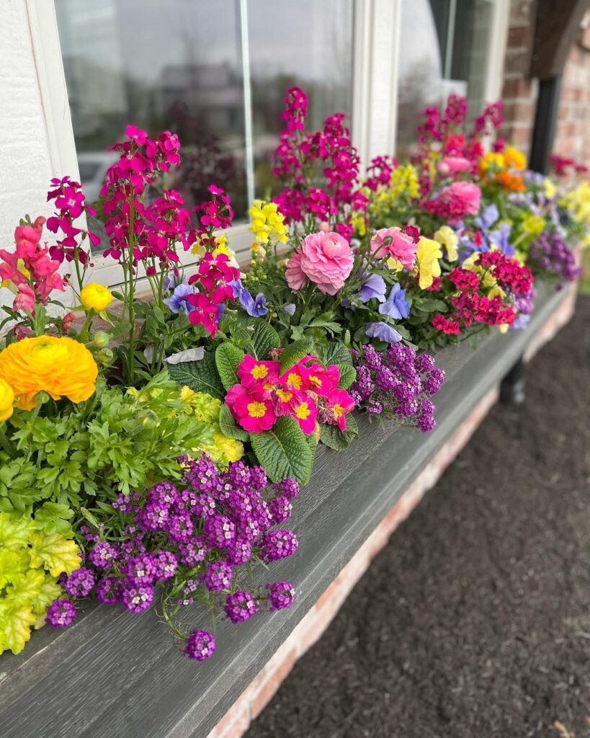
Q1. Quick one: is the pink rose-like bloom at (320, 263) under 0.05 m wide? Format: JSON
A1. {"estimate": false}

Q2. Quick one: is the green leaf at (284, 451) under 0.1 m wide? Format: JSON
A2. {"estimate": true}

